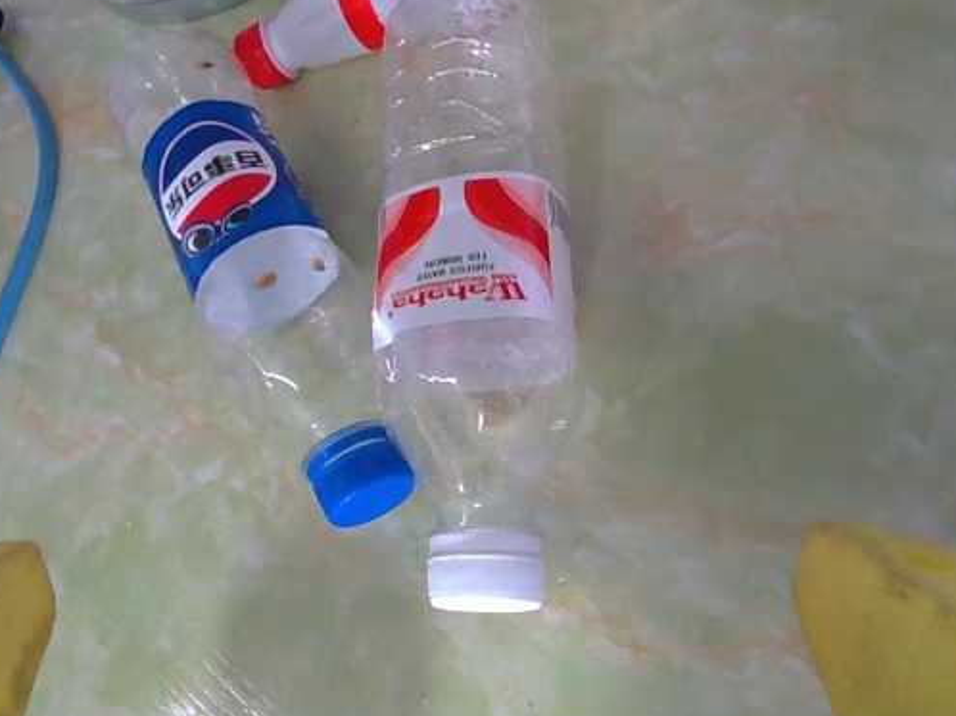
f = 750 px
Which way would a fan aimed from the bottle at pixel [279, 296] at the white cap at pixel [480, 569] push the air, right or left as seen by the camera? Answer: Right
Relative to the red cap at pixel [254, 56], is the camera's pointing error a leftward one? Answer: No
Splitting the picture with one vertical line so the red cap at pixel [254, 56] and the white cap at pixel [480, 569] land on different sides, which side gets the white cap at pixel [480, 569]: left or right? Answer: Right
